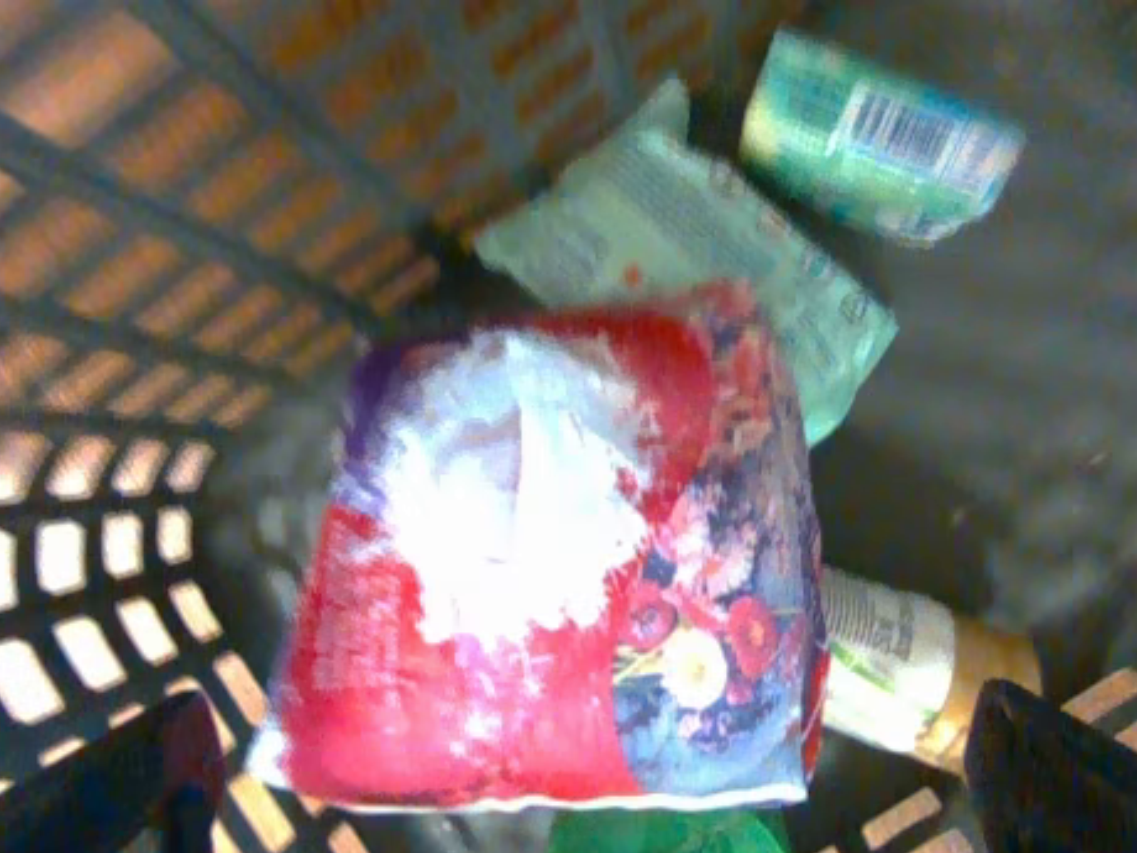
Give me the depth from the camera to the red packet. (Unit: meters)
0.169 m
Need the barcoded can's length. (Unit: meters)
0.075 m
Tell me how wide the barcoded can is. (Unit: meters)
0.045 m
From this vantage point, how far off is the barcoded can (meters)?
0.225 m
